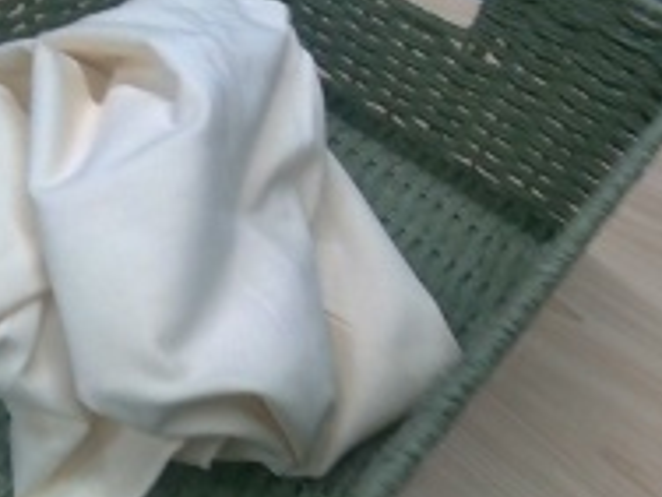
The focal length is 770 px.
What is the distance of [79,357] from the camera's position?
8.54 inches

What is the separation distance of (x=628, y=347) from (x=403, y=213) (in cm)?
11.5

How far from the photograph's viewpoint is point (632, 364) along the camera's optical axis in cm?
34.2

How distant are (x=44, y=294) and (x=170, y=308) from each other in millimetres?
46

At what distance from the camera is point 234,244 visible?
0.264m

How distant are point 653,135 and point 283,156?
126 mm

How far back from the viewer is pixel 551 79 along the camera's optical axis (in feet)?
1.111

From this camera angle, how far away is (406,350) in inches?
11.41

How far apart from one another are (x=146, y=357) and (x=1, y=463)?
0.299ft

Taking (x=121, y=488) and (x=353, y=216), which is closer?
(x=121, y=488)

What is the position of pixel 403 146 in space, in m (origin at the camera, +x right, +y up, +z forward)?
(0.035, 0.051, 0.397)

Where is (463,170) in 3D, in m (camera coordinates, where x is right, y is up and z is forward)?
(0.064, 0.038, 0.391)

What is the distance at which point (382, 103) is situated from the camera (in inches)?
15.87

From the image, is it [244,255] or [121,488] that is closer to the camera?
[121,488]

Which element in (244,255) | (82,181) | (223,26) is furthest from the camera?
(223,26)

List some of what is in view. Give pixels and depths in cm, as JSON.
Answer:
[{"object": "cloth", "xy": [177, 244], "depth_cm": 22.5}, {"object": "basket", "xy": [561, 86], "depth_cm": 33.8}]

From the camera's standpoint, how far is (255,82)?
0.281 metres

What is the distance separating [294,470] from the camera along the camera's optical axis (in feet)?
0.857
